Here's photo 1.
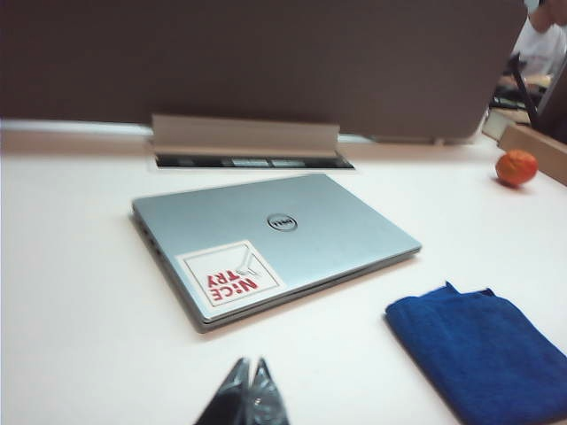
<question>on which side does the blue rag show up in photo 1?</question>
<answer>right</answer>
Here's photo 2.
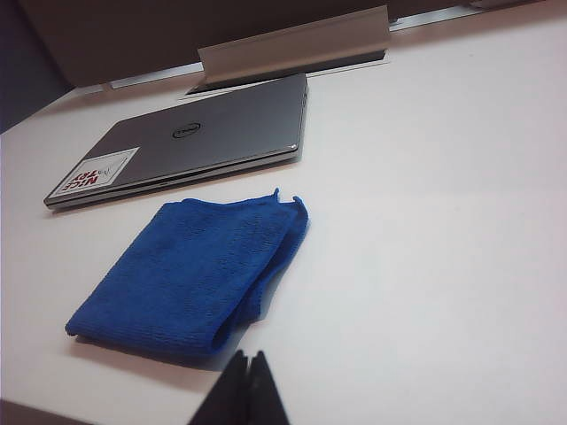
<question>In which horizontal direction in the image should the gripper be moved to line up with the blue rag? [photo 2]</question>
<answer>left</answer>
